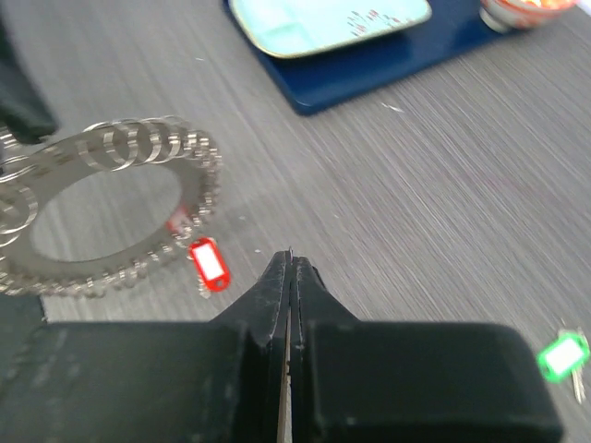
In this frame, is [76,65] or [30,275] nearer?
[30,275]

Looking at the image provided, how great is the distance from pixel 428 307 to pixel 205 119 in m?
0.275

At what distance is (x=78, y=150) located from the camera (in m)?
0.155

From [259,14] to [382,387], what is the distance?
1.491 ft

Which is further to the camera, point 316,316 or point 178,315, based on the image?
point 178,315

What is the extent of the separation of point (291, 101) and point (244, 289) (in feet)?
0.648

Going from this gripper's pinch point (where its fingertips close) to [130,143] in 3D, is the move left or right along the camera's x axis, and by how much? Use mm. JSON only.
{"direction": "left", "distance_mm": 75}

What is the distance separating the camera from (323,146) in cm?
35.9

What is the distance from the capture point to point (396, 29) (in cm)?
40.7

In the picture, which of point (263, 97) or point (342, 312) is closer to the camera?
point (342, 312)

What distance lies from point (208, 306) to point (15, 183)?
172 mm

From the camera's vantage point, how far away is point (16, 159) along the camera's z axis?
0.467 ft

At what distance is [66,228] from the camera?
0.311 m

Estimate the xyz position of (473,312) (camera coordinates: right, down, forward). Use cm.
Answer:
(14.7, 7.6, 29.8)

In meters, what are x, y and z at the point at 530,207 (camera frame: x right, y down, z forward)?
(0.223, -0.013, 0.342)

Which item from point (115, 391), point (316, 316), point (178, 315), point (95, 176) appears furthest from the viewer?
point (95, 176)

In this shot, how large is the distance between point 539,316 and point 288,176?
248 mm

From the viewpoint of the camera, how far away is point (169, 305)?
28.9 centimetres

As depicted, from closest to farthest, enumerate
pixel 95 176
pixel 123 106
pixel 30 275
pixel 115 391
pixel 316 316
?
pixel 115 391 → pixel 316 316 → pixel 30 275 → pixel 95 176 → pixel 123 106

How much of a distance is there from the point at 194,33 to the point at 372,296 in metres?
0.352

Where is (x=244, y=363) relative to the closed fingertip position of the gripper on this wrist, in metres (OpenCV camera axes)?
(-0.003, -0.002, -0.109)

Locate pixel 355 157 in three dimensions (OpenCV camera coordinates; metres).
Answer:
(0.057, -0.063, 0.356)

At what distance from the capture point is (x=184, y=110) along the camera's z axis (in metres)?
0.368

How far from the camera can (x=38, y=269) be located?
0.613ft

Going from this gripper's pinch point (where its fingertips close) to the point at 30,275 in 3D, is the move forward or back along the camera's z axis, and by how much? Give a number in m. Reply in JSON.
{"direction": "forward", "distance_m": 0.035}

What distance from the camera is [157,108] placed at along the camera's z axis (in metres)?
0.368

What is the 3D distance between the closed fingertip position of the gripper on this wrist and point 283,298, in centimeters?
5.3
